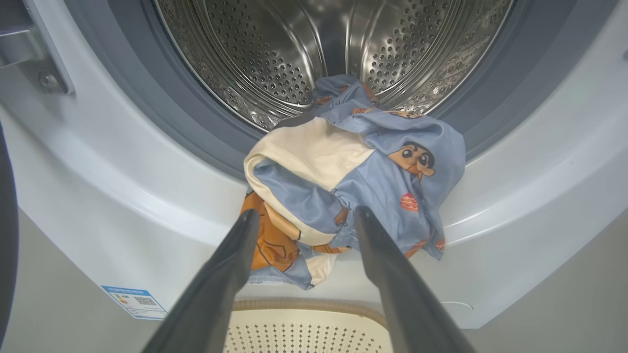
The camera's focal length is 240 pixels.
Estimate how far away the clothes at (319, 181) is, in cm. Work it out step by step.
Physical size ~ 15.8 cm
Edge pixels: (246, 177), (451, 189)
Size in pixels = sqrt((451 - 246)**2 + (189 - 177)**2) = 205 px
Depth = focal length * physical size / size in pixels = 240 * 15.8 / 205 = 18.5 cm
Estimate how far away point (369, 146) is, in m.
0.197
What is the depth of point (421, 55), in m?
0.448
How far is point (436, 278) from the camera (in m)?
0.275
